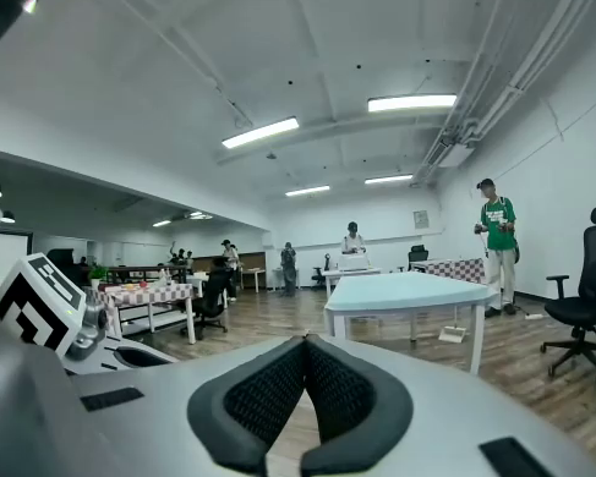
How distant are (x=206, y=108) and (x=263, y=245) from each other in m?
4.237

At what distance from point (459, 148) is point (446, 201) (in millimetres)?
1979

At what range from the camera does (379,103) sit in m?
1.886

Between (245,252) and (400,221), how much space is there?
16.009 feet

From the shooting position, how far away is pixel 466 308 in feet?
6.533

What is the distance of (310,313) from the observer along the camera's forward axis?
306.1 cm

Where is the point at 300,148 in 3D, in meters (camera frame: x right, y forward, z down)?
(0.041, 3.836, -1.973)

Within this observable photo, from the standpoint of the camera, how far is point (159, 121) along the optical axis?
258.7 centimetres

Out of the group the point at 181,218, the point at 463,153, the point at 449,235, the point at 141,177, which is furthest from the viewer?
the point at 181,218

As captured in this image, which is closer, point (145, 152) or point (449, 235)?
point (145, 152)

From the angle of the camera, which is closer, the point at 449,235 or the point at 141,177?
the point at 141,177

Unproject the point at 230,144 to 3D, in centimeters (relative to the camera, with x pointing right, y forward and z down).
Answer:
(-104.9, 263.2, -145.0)

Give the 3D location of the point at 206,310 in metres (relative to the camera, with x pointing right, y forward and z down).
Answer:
(-1.170, 2.131, 0.898)

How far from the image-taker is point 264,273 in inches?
236.18

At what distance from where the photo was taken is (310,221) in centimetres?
577.6

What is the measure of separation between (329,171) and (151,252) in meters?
5.876

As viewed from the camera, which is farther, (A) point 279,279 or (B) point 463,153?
(A) point 279,279

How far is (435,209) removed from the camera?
465.0 cm

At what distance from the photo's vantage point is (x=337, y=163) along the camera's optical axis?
444.3 centimetres

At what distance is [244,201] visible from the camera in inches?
193.84

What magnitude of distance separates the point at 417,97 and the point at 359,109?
1.363 m

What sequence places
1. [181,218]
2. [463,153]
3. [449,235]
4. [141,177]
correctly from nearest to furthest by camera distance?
[141,177] → [463,153] → [449,235] → [181,218]

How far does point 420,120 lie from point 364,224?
10.365ft
